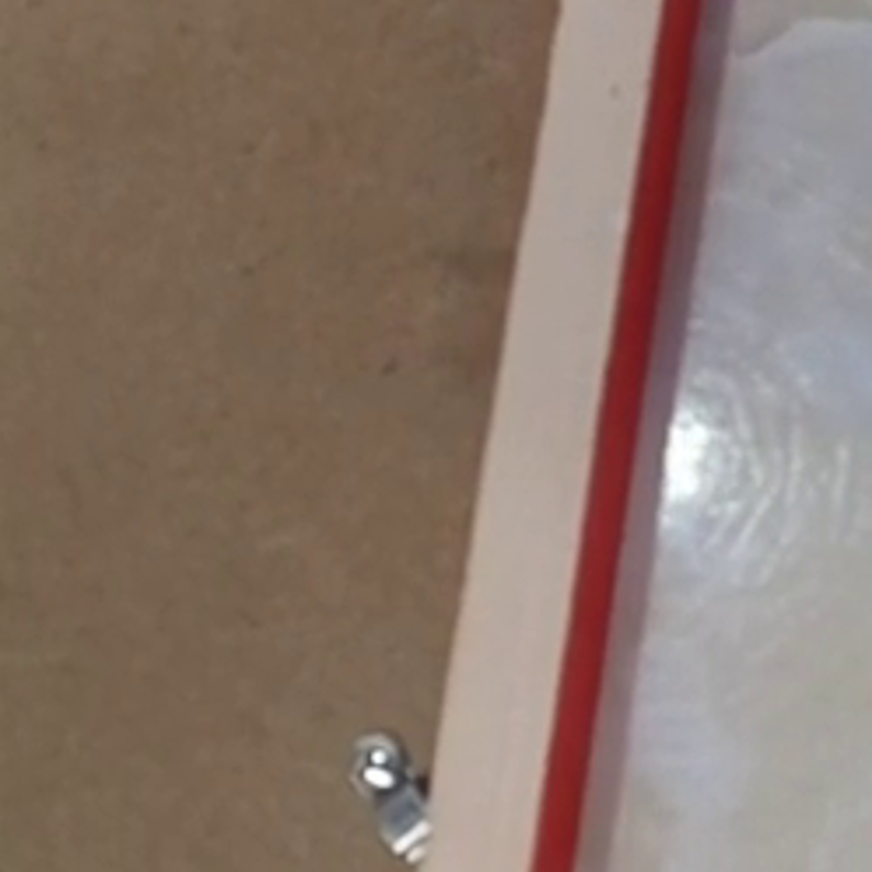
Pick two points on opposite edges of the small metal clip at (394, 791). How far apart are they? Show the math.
Actual size: about 1.8 cm
Edge pixels: (365, 737), (426, 851)
Size in the image = sqrt((426 - 365)^2 + (851 - 737)^2) = 129 px
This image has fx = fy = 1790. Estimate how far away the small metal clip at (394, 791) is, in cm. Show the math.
Distance = focal length * actual size / size in the image = 1790 * 1.8 / 129 = 25.0 cm
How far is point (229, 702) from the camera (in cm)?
24.6
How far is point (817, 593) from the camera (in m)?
0.241
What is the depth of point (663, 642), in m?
0.244
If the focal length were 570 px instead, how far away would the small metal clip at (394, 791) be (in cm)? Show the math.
Distance = focal length * actual size / size in the image = 570 * 1.8 / 129 = 8.0 cm
